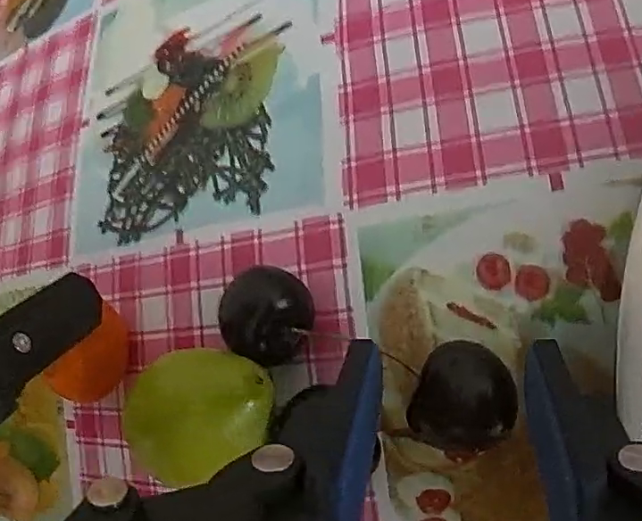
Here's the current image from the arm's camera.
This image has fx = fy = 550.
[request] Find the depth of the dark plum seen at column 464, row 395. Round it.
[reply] 12 cm.
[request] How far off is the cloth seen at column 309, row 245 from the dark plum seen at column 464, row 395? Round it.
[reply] 7 cm.
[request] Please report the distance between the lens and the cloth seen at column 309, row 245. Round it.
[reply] 16 cm.
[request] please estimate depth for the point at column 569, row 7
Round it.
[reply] 14 cm.
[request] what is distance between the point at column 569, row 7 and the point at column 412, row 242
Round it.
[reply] 9 cm.
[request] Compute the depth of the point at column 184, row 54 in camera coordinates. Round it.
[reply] 20 cm.
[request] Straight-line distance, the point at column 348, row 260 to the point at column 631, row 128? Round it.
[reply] 9 cm.
